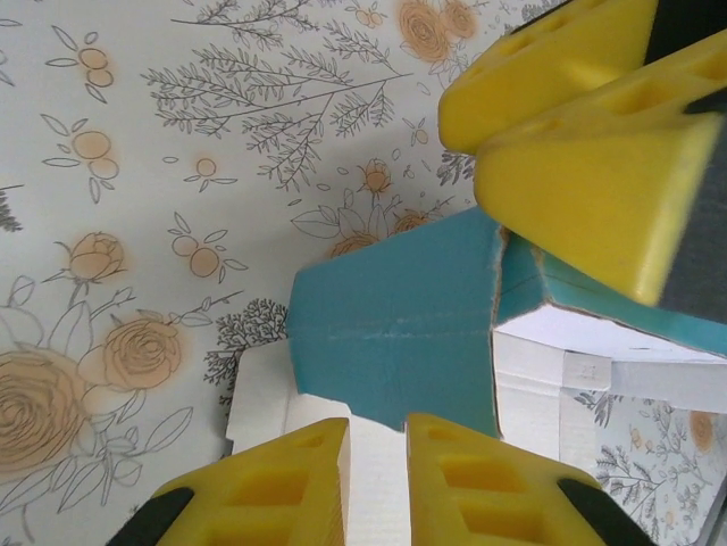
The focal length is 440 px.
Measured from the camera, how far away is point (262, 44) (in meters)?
0.220

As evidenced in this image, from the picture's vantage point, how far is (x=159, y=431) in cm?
16.5

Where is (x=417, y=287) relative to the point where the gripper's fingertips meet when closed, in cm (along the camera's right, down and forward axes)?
(1.2, -3.1, 3.1)

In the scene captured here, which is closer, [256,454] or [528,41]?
[256,454]

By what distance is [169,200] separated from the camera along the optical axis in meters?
0.183

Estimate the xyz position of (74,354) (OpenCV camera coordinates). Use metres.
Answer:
(-0.104, 0.029, 0.155)

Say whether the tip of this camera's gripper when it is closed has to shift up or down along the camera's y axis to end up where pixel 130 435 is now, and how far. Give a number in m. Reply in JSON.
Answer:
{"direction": "down", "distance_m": 0.024}

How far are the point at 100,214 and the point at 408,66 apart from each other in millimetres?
196

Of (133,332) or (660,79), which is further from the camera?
(133,332)

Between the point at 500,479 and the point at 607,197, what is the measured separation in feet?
0.164

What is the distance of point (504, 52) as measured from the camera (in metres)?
0.126

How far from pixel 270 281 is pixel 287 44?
0.125m

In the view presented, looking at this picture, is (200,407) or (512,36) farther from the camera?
(200,407)

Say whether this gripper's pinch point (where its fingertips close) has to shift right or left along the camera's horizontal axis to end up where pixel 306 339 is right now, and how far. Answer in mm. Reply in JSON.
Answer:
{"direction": "left", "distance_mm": 27}

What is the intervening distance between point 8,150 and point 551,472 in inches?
7.65

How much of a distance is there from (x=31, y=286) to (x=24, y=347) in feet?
0.069

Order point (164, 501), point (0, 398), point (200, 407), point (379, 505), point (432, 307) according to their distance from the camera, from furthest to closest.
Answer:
point (379, 505)
point (200, 407)
point (0, 398)
point (432, 307)
point (164, 501)

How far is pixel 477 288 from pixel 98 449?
143 mm

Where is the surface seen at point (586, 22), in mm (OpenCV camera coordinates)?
(56, -64, 112)

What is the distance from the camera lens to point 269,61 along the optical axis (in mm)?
220

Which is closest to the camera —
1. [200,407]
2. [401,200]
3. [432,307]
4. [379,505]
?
[432,307]

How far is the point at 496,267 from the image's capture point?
101 mm

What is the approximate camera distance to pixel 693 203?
6.8 centimetres

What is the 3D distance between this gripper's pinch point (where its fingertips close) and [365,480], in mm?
128

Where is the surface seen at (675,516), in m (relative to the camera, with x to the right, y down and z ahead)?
(0.236, 0.186, 0.336)

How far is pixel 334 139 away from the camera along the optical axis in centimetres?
23.3

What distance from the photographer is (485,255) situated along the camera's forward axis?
10.4 cm
